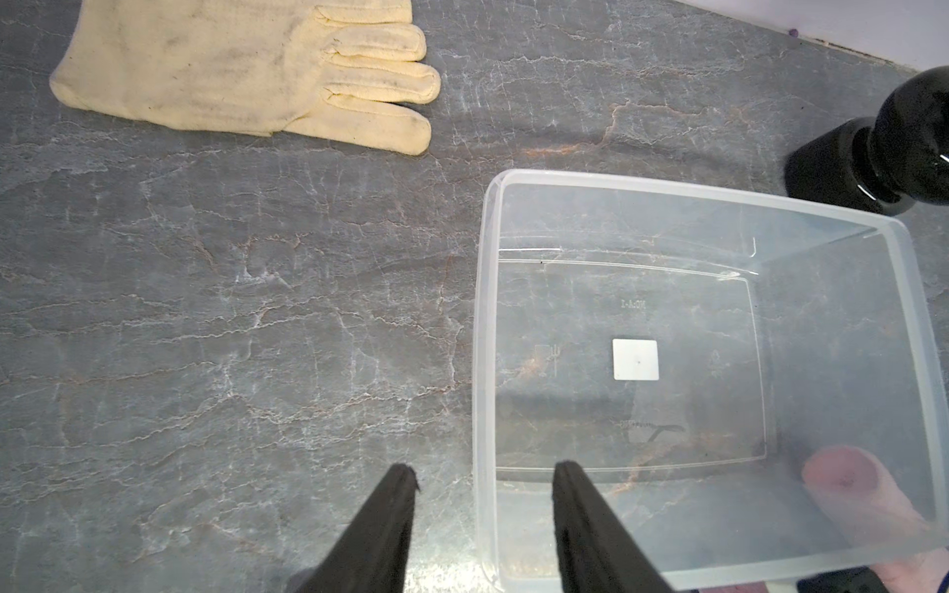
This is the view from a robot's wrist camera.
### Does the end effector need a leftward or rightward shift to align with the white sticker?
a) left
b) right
b

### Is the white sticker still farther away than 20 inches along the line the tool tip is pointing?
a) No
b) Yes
a

